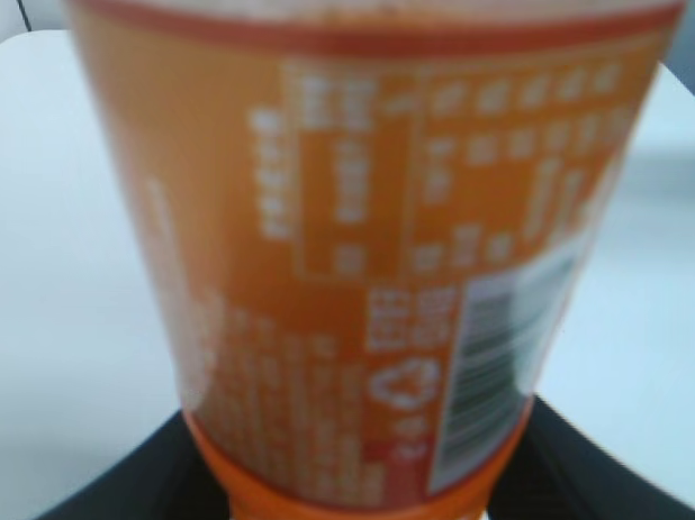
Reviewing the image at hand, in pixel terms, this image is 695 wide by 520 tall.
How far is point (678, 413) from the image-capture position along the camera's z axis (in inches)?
8.04

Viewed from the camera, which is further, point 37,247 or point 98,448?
point 37,247

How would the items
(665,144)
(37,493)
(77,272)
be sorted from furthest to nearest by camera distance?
(665,144) > (77,272) > (37,493)

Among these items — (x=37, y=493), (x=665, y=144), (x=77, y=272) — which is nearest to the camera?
(x=37, y=493)

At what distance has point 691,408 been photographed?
20.6 cm

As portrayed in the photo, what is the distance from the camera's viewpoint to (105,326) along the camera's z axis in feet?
0.77

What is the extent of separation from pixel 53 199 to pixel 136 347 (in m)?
0.12

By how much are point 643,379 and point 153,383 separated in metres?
0.19

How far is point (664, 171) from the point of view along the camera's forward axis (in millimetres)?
330

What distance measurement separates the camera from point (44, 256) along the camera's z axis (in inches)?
10.40

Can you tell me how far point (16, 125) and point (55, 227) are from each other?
0.12m

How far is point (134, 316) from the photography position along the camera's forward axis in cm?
23.8

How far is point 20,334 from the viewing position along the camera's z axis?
0.23 meters

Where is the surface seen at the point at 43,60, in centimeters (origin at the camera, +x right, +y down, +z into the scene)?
(-24.1, -15.8, 43.8)

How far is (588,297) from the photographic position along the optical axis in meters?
0.25

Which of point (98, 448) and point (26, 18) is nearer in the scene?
point (98, 448)

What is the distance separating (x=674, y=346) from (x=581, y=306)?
0.123 feet

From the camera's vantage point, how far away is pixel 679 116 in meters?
0.39

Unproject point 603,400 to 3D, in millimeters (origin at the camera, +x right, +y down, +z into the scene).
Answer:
(95, 52, 208)

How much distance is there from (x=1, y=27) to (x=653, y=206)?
49.7 cm

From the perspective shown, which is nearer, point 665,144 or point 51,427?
point 51,427

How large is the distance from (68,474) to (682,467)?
20.4cm

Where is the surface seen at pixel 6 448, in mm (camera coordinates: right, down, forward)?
(-115, 64, 191)
